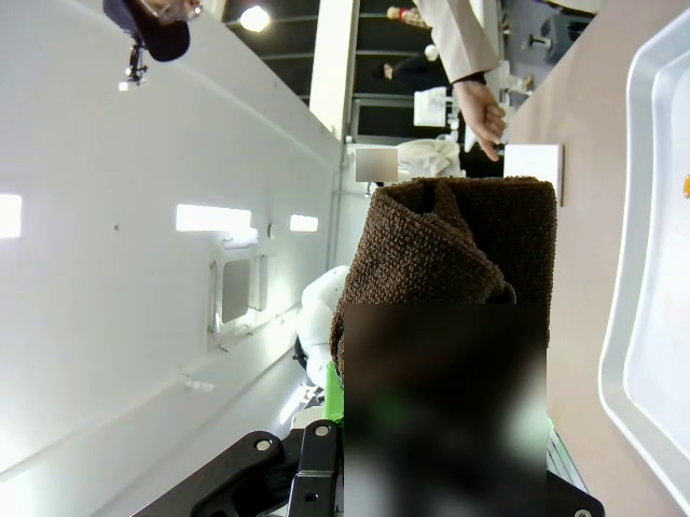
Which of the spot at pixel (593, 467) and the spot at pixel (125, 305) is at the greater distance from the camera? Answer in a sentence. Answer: I think the spot at pixel (125, 305).
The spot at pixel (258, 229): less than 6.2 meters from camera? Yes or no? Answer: Yes
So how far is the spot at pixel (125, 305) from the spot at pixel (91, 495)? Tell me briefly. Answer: Looks like 1.18 meters.
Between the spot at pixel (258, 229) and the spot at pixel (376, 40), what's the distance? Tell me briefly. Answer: Estimated: 3.62 meters.
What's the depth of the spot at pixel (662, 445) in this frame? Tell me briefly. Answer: Roughly 0.22 meters.
